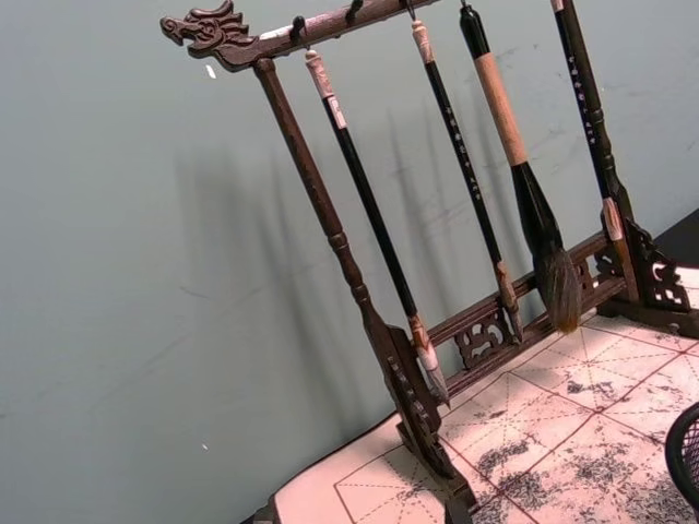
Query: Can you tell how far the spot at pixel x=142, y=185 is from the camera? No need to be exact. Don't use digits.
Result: Thirteen inches
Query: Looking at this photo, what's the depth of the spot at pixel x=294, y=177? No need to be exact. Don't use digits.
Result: Fourteen inches
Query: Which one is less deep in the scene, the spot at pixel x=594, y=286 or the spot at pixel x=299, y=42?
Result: The spot at pixel x=299, y=42
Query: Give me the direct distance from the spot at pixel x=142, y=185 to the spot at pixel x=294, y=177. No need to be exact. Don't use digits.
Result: Five inches
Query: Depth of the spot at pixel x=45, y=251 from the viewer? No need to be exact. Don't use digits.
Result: Thirteen inches
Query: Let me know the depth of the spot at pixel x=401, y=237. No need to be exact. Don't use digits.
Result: Sixteen inches
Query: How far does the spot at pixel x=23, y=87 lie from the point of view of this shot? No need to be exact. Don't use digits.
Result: Twelve inches
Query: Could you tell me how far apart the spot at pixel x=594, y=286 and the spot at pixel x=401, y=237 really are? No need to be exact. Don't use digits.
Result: Six inches
